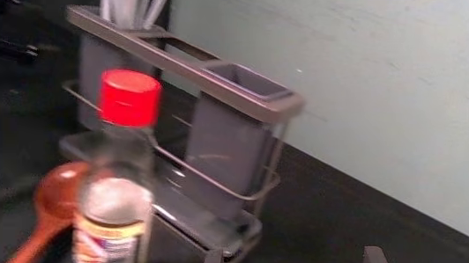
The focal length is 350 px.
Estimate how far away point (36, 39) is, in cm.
62.9
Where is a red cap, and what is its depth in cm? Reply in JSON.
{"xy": [130, 93], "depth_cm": 17.8}
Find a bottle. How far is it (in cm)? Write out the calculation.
Location: (115, 215)
Endpoints: (81, 186), (152, 196)
Span in the image = sqrt((152 - 81)**2 + (196 - 186)**2) = 72 px
Actual span ~ 4.1 cm
Distance = focal length * actual span / span in the image = 350 * 4.1 / 72 = 19.9 cm
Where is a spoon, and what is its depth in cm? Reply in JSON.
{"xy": [55, 193], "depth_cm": 30.7}
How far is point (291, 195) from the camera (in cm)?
44.3
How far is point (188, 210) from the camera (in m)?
0.355
